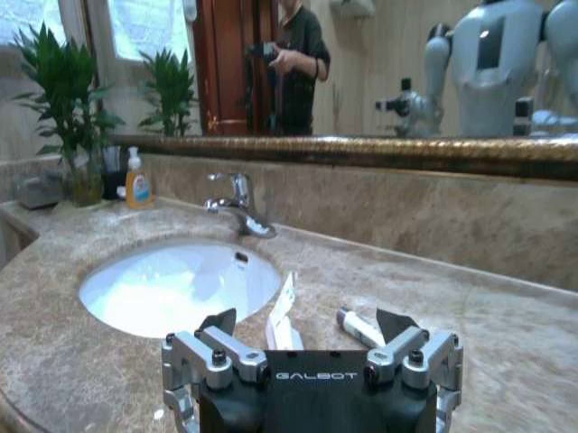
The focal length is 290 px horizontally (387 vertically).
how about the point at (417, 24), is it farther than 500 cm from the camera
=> No.
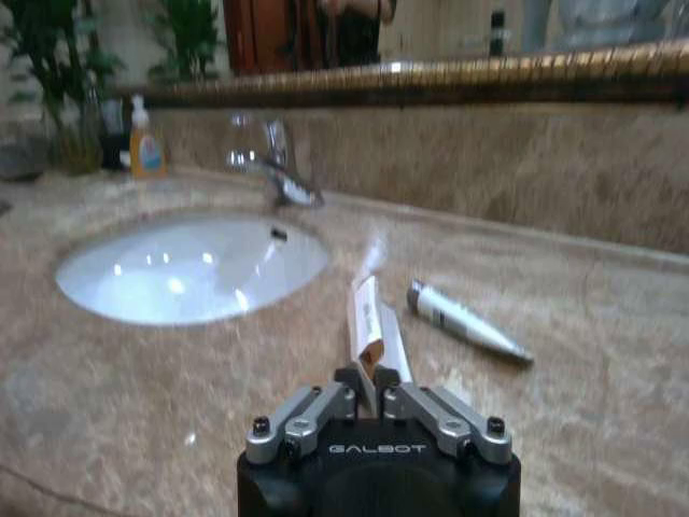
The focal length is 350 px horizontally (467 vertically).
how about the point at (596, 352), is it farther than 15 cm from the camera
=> Yes.
